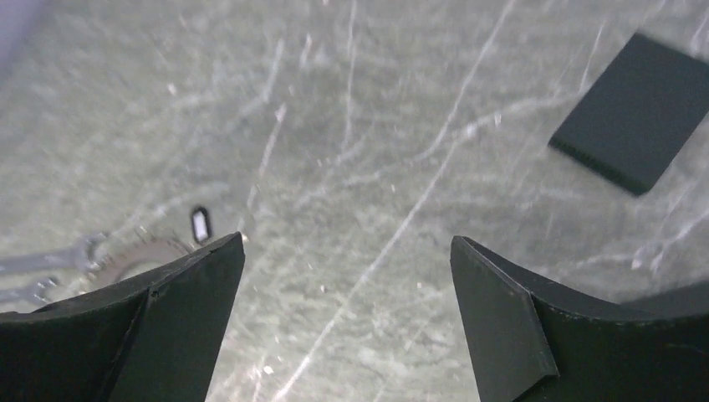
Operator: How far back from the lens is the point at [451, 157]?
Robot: Somewhere near 0.403 m.
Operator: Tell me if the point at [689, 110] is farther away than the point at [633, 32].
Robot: No.
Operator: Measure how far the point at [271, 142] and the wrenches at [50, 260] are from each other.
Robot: approx 0.310 m
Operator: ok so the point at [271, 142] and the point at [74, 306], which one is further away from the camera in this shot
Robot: That's the point at [271, 142].
